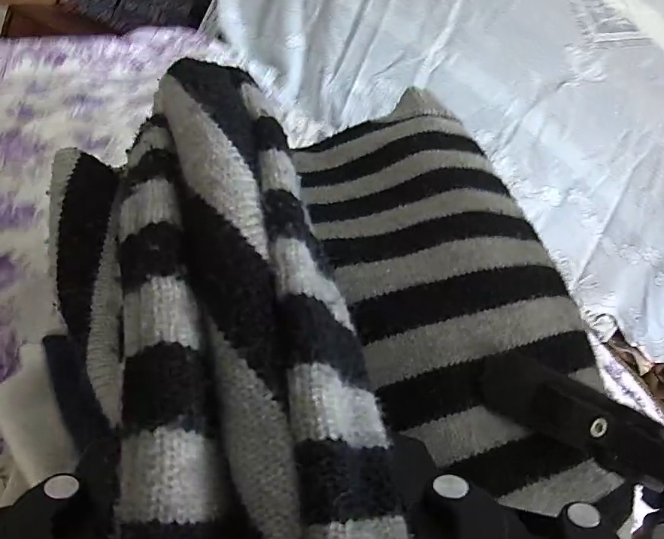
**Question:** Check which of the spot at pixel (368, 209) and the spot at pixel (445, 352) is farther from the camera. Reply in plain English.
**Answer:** The spot at pixel (368, 209), it's more distant.

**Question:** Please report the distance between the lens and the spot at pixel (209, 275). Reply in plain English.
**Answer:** Its depth is about 81 mm.

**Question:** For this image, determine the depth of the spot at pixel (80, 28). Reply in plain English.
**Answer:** Depth: 1067 mm.

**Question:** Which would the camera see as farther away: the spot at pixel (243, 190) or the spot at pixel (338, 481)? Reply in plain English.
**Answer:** The spot at pixel (243, 190), I'd say.

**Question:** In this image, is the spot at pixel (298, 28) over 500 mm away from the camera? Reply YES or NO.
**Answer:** YES

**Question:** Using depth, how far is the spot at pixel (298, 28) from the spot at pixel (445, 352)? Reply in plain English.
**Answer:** About 912 mm.

